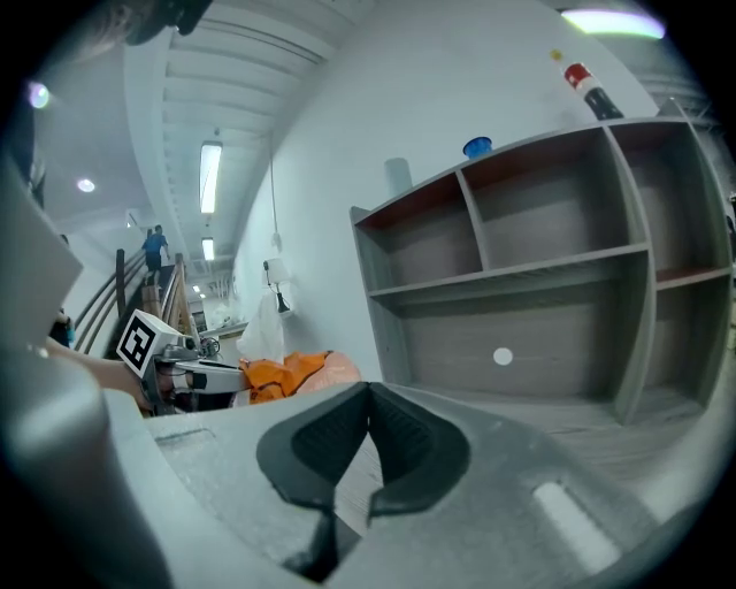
sensor-to-point (460, 251) distance = 418 mm
depth at point (481, 188) = 346 mm
point (409, 137) depth estimate = 443 mm
point (403, 449) → point (481, 188) length = 512 mm
distance point (409, 137) to point (473, 346) = 674 mm
closer one (point (403, 449), point (473, 346)) = point (403, 449)
point (438, 408) depth from viewpoint = 67 mm
point (438, 408) to point (460, 251) straight line = 442 mm
